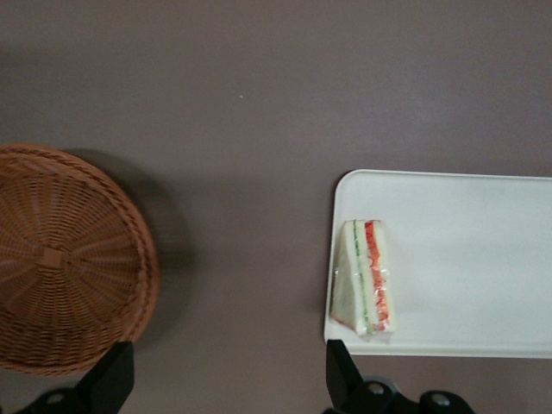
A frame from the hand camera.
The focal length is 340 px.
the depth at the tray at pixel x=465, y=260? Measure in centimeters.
46.3
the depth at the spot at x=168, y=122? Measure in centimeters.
42.3
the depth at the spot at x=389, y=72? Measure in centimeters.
41.8
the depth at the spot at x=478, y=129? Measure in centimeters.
43.3
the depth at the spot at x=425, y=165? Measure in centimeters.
44.0
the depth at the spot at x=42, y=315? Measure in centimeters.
45.2
